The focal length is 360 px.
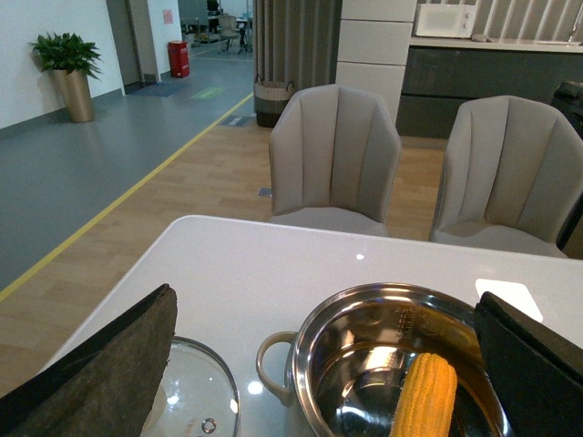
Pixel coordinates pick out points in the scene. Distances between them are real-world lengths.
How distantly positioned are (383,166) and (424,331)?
3.163 ft

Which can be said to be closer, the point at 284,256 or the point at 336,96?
the point at 284,256

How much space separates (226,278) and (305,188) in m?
0.86

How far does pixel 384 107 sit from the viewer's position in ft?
4.19

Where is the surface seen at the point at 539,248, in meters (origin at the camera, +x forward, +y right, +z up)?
(1.302, 0.900, -0.087)

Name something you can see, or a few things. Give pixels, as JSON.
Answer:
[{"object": "round glass lid", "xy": [196, 392]}]

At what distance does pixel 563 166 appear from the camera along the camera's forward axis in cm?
121.6

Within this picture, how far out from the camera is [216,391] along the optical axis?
470mm

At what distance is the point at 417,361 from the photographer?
315mm

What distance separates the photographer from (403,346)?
43.7 centimetres

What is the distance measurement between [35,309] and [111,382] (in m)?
1.95

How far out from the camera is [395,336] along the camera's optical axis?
43.6 centimetres

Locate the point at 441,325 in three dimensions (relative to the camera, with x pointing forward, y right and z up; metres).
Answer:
(0.407, 0.170, -0.114)

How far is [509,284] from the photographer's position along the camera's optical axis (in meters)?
0.68

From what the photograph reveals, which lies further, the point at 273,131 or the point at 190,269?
the point at 273,131

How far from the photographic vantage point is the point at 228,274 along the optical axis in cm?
68.9

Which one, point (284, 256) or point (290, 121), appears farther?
point (290, 121)

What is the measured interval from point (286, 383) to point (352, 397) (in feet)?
0.36
